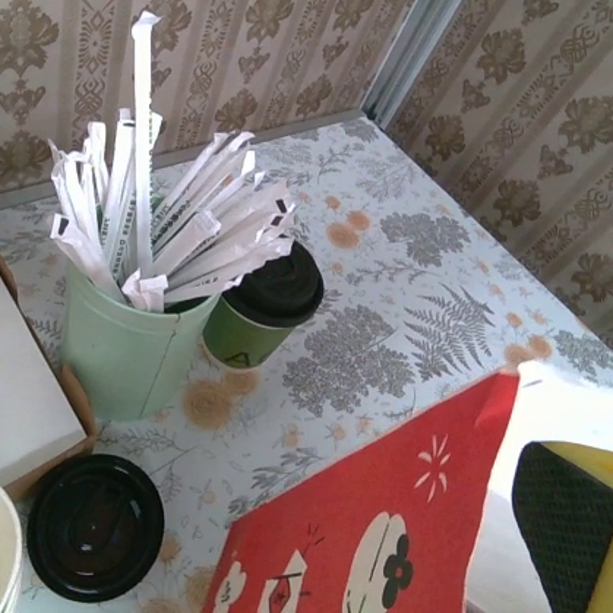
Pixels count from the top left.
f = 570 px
Input: If a plan requires the loose black lid to be left of the gripper in the camera view, is that requirement met? Answer in JSON.
Output: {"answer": "yes"}
Input: Which of the takeout coffee or the loose black lid does not have the other one to its right, from the camera's view? Answer in JSON.
Output: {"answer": "the takeout coffee"}
Input: A graduated filter darkens the photo progressively toward its bottom edge. Which of the takeout coffee or the loose black lid gets darkened more? Answer in JSON.
Output: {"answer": "the loose black lid"}
